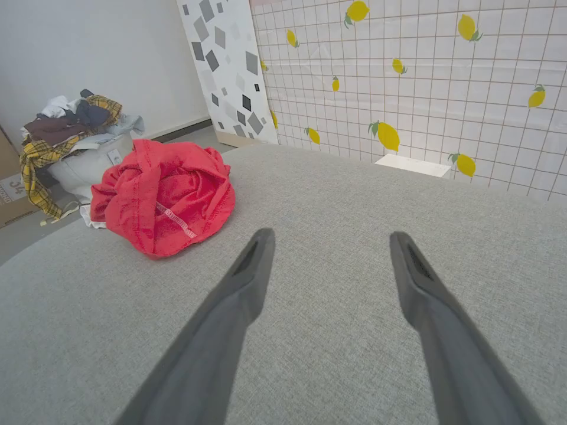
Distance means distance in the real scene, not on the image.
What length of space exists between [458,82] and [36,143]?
1492 mm

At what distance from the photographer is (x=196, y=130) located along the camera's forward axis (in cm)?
208.2

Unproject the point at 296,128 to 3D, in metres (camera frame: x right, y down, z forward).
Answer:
(0.059, -0.349, 1.217)

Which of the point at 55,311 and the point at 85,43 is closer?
the point at 55,311

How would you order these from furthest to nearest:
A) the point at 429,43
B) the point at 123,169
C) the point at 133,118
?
the point at 133,118, the point at 429,43, the point at 123,169

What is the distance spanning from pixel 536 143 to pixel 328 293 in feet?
2.401

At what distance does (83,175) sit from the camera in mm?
1342

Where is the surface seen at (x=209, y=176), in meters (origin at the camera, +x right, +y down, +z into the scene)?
(-0.087, -0.043, 0.367)

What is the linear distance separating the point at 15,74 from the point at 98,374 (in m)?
1.870

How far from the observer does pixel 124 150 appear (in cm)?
139.3

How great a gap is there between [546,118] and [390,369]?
74.5 cm

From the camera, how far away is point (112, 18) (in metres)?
1.637

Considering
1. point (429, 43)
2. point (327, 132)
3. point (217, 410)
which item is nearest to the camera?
point (217, 410)

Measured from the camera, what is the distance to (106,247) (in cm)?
36.9

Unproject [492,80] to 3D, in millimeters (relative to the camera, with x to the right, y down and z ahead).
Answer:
(500, -318, 632)

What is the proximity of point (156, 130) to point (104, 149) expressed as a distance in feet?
2.259

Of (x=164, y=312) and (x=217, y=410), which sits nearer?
(x=217, y=410)

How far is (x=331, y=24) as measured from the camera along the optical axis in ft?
2.855

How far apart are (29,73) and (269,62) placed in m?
1.244

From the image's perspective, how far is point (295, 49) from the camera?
40.02 inches

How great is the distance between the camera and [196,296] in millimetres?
265

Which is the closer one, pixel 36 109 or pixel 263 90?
pixel 263 90

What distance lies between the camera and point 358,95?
923 millimetres
